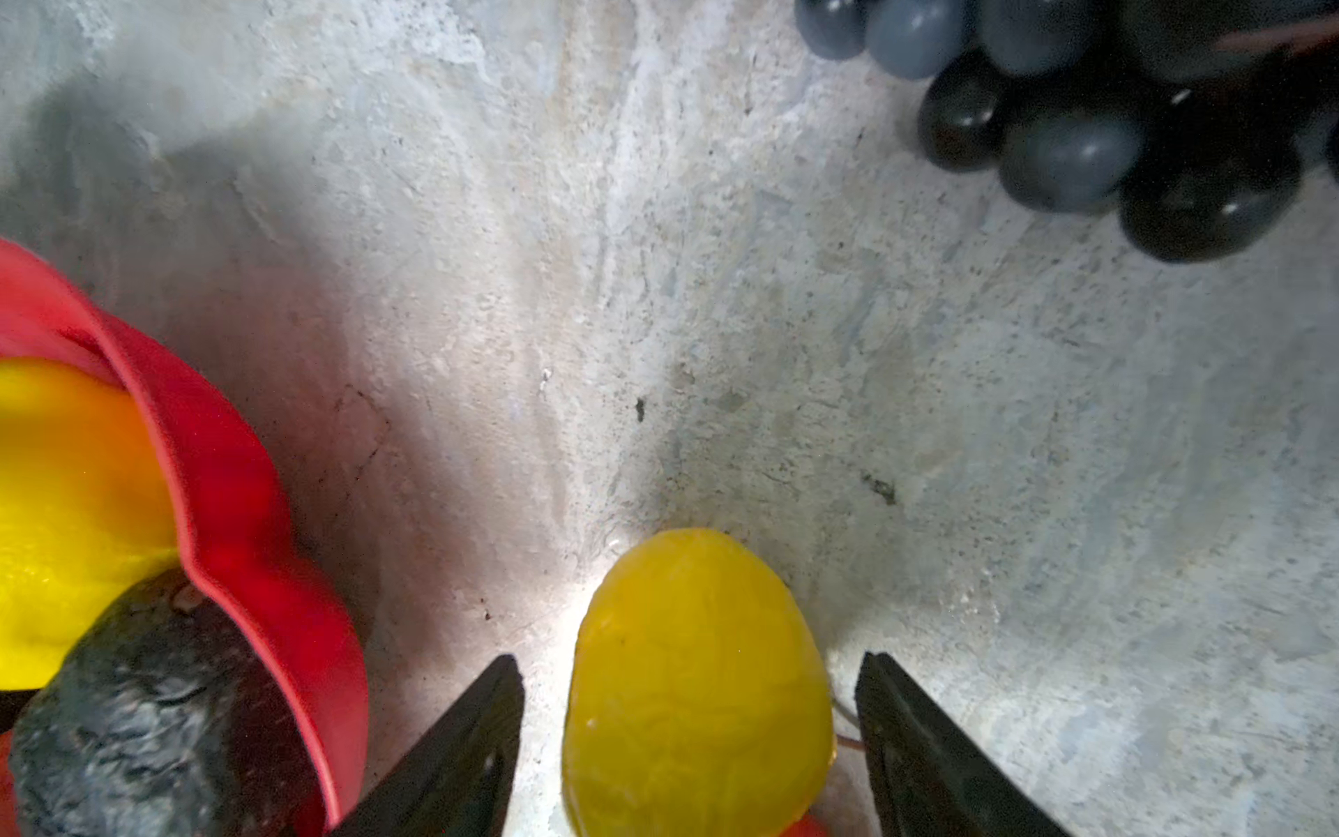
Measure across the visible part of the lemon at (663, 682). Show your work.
Real size ≈ 4.4 cm
Opposite edges: (571, 682), (828, 682)
Size in pixels = 828 − 571 = 257 px
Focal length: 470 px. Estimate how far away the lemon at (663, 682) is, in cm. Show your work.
Distance from the camera = focal length × real size ÷ size in pixels = 470 × 4.4 ÷ 257 = 8.0 cm
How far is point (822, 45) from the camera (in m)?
0.091
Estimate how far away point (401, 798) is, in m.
0.060
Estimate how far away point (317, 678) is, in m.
0.096
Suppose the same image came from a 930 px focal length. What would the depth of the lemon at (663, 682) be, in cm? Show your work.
Distance from the camera = focal length × real size ÷ size in pixels = 930 × 4.4 ÷ 257 = 15.9 cm
